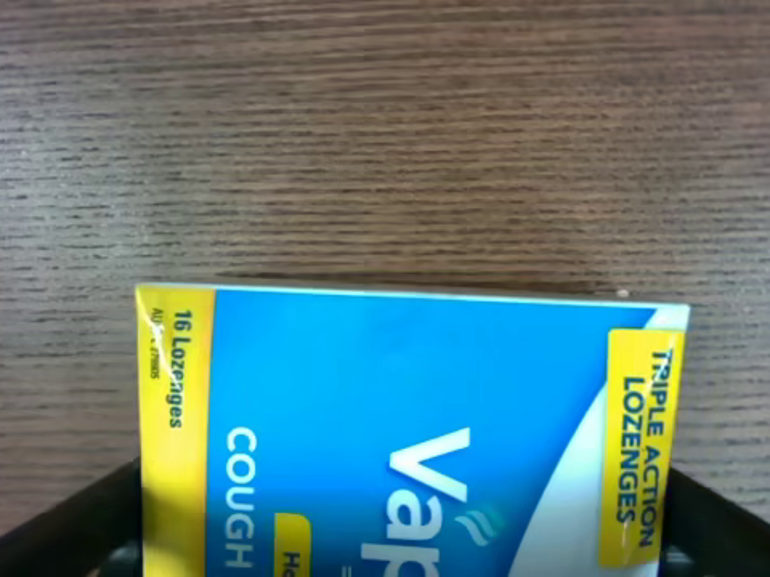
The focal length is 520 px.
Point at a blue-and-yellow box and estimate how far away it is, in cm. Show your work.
Position in the image: (416, 433)
Opposite edges: (140, 430), (674, 430)
Size in pixels = 674 - 140 = 534 px
Actual size: about 7.7 cm
Distance = focal length * actual size / size in pixels = 520 * 7.7 / 534 = 7.5 cm
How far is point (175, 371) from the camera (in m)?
0.075
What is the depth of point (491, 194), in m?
0.100
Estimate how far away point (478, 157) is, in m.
0.100
